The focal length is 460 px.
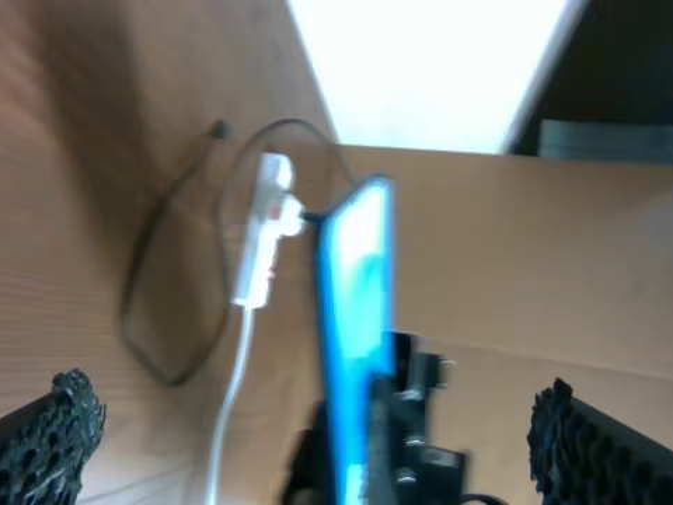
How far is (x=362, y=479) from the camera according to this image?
20.6cm

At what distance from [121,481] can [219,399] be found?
198 mm

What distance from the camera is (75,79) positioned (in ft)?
0.915

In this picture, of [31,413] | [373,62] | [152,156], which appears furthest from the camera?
[373,62]

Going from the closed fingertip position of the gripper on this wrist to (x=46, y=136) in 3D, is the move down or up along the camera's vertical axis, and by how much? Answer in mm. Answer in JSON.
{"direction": "up", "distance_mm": 103}

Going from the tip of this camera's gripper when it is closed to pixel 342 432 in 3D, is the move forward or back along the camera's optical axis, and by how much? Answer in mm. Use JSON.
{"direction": "forward", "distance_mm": 97}

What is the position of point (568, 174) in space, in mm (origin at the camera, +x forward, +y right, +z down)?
(932, 465, -156)

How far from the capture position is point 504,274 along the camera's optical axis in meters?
0.929

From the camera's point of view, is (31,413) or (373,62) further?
(373,62)

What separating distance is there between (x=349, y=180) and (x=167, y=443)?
71.0 cm

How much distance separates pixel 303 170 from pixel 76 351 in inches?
22.43

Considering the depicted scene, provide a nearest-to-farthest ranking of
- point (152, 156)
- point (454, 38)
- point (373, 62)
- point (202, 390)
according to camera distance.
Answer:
point (152, 156)
point (202, 390)
point (454, 38)
point (373, 62)

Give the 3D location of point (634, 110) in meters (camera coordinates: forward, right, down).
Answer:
(0.854, 0.546, -0.261)

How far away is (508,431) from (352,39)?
75.8 centimetres

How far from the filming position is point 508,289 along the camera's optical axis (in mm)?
923

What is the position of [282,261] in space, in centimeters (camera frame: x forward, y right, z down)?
(77.7, -9.3, 1.5)

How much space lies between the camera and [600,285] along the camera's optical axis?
88.5cm

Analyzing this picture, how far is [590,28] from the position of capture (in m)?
0.666

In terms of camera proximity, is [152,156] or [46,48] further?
[152,156]

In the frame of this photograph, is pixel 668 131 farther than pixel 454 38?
Yes

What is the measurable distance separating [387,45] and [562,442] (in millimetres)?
704

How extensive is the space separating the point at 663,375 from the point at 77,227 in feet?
3.156

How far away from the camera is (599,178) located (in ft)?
3.009

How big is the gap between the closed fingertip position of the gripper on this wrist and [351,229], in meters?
0.083

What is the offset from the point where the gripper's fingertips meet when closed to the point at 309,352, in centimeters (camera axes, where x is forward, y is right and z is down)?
(99.4, -6.1, 20.6)

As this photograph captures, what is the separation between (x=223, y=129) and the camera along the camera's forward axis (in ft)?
1.614

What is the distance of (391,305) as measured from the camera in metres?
0.969
